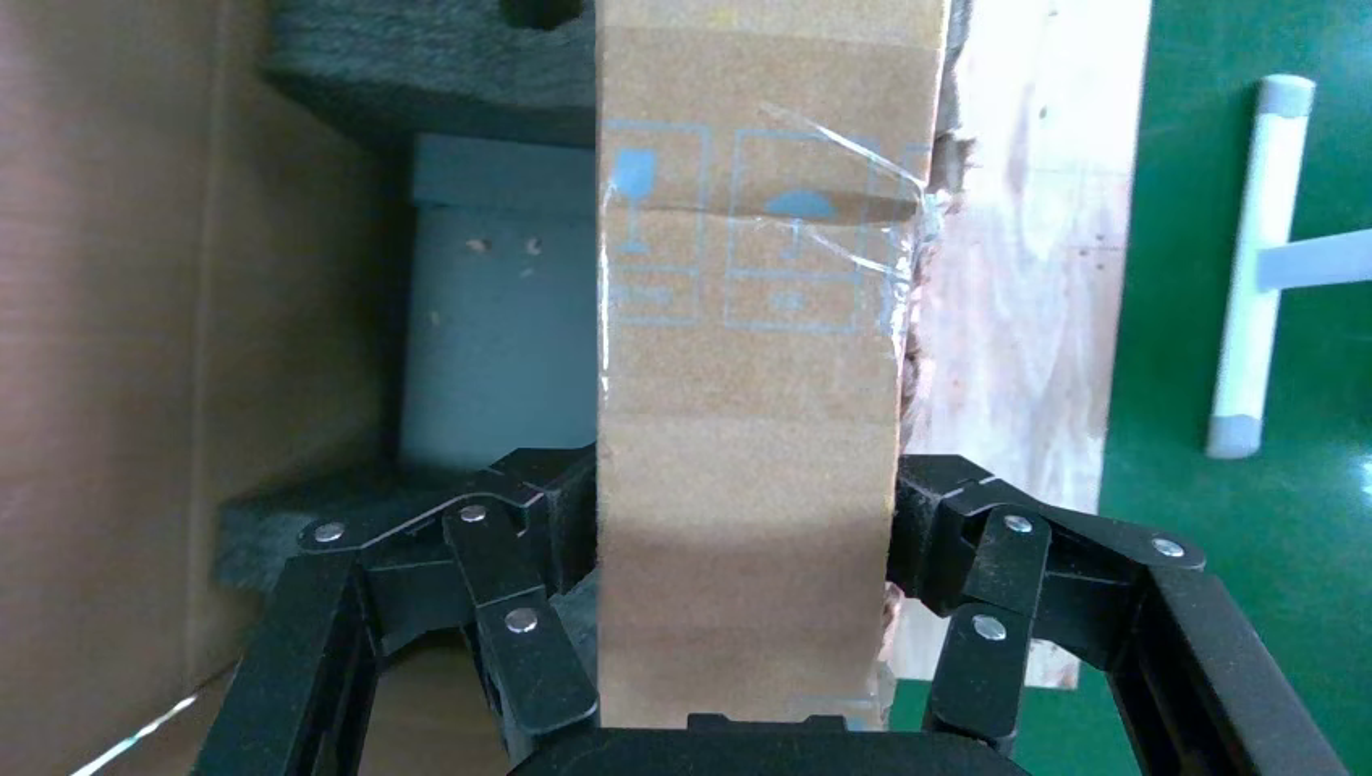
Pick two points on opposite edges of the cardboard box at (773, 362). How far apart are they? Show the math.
Physical size ~ 4.9 cm
Opposite edges: (601, 362), (898, 362)
Size in pixels = 898 - 601 = 297 px
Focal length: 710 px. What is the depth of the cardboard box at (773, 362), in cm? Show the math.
Depth = focal length * physical size / size in pixels = 710 * 4.9 / 297 = 11.7 cm
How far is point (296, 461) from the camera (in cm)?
41.6
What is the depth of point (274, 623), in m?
0.09
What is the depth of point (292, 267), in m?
0.40
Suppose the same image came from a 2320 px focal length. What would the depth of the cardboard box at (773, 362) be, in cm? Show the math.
Depth = focal length * physical size / size in pixels = 2320 * 4.9 / 297 = 38.3 cm
